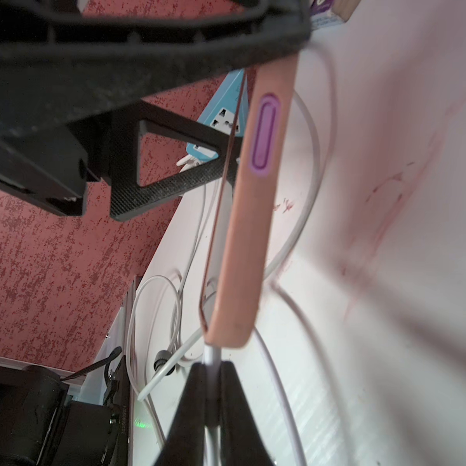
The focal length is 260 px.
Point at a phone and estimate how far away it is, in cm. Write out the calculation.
Position in the image: (235, 263)
Edges: (221, 346), (271, 62)
Apparent span = √((271 − 221)² + (346 − 62)²) = 288 px
Real span ≈ 7.1 cm
Distance from the camera = focal length × real span / apparent span = 260 × 7.1 / 288 = 6.4 cm
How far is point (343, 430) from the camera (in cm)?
10.9
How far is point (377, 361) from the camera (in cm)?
10.7
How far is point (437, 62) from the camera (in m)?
0.128
